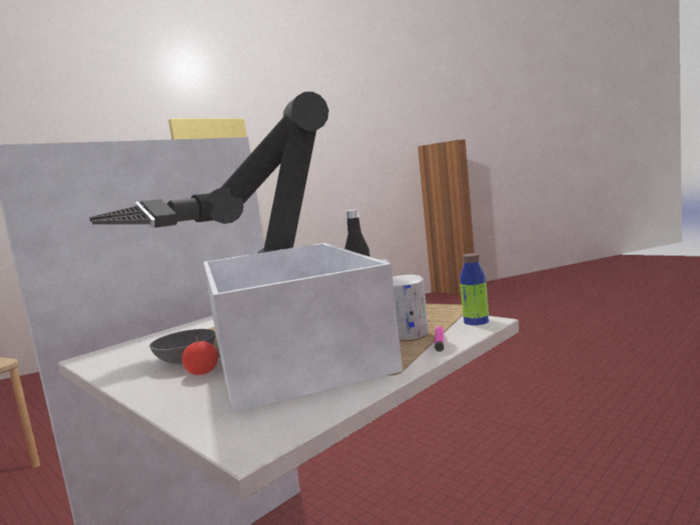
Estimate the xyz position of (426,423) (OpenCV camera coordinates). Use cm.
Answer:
(31.4, 65.9, 204.8)

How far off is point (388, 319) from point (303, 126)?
0.523 metres

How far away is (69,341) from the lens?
1180mm

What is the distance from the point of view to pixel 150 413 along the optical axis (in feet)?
2.412

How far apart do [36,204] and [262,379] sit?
776 mm

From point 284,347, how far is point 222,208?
0.539 meters

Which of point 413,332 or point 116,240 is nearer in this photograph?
point 413,332

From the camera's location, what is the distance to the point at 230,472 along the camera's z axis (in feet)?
1.816

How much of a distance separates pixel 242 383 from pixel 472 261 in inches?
19.24

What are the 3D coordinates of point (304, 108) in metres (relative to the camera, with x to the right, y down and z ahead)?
(-0.099, -0.332, 1.072)

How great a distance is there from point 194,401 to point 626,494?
1.369 meters

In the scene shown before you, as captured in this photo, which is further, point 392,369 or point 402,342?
point 402,342

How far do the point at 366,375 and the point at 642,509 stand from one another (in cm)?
116.9

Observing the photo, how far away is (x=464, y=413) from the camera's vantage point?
2.091 meters

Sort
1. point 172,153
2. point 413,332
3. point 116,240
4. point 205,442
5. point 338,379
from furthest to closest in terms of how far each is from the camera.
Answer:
point 172,153 > point 116,240 > point 413,332 > point 338,379 > point 205,442

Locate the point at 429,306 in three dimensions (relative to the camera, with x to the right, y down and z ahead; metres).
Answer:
(0.178, 0.099, 1.122)

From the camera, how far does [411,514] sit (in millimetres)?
1508

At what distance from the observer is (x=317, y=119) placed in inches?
42.71

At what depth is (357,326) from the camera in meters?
0.741

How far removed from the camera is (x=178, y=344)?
3.275 ft

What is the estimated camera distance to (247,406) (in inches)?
27.66

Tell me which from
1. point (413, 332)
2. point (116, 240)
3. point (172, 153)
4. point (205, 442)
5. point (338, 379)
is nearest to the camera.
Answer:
point (205, 442)

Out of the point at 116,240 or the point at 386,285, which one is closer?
the point at 386,285
